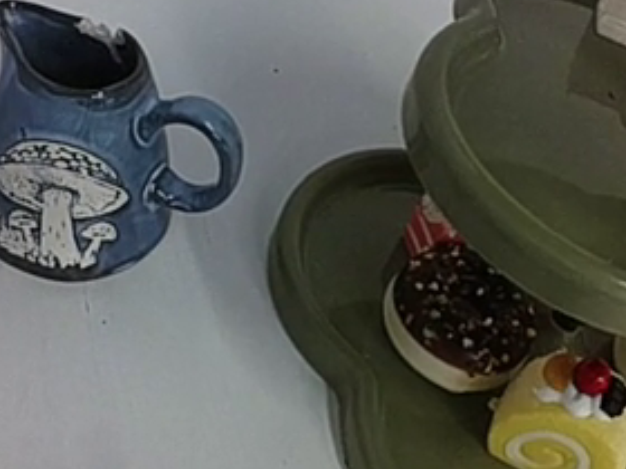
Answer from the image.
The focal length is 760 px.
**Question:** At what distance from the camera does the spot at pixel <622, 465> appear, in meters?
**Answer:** The depth is 0.280 meters.

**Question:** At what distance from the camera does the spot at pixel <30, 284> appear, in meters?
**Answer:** The depth is 0.309 meters.

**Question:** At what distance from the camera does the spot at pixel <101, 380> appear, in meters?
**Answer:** The depth is 0.288 meters.

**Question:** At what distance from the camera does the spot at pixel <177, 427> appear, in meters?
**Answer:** The depth is 0.283 meters.

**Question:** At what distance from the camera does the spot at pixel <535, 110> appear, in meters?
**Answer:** The depth is 0.248 meters.

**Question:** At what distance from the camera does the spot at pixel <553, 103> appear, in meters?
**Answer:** The depth is 0.254 meters.

